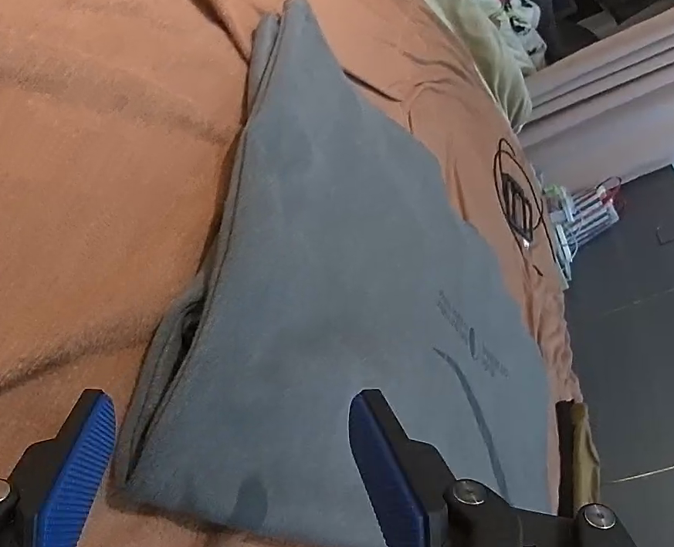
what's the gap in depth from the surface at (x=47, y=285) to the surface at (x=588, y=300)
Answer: 68.5 inches
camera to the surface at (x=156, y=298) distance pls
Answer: 6.1 inches
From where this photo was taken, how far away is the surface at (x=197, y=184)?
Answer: 7.5 inches
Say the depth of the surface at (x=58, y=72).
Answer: 5.6 inches
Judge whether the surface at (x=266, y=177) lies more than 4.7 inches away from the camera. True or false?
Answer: True
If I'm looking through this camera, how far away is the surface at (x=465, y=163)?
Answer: 26.9 inches
